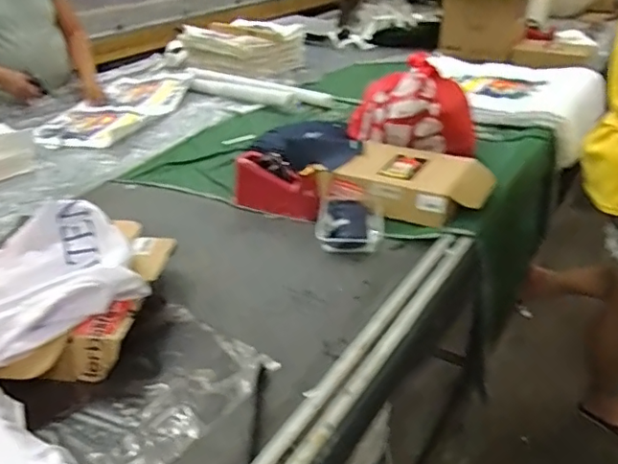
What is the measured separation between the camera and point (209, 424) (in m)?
0.719

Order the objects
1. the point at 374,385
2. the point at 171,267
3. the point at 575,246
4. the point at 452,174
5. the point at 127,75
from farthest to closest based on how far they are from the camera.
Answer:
the point at 575,246
the point at 127,75
the point at 452,174
the point at 171,267
the point at 374,385

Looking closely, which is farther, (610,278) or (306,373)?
(610,278)

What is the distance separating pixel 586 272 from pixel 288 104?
101.4 centimetres

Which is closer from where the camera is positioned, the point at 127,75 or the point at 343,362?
the point at 343,362

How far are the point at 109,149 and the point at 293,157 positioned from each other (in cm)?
55.1

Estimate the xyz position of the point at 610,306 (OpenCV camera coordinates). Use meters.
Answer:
(0.809, 0.199, 1.494)

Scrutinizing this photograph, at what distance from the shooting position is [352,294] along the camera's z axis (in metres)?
0.940

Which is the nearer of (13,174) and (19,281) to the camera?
(19,281)

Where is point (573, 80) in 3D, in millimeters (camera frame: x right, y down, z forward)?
(853, -490, 1798)

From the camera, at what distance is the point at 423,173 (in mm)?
1204

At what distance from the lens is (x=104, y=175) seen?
1419 millimetres

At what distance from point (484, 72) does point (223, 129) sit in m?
0.987

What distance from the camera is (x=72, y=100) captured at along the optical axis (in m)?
2.008

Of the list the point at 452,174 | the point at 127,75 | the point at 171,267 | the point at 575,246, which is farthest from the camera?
the point at 575,246

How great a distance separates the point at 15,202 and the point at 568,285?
149.2 cm

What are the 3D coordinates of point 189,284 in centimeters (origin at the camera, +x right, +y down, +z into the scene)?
(-21.9, 9.5, 101.8)

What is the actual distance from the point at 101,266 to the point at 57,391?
0.617ft

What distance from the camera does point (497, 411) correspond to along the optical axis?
1930 mm

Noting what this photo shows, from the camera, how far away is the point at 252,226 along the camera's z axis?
3.859 ft

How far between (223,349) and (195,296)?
7.32 inches

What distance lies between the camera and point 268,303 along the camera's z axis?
1.003m

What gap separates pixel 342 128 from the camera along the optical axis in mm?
1457
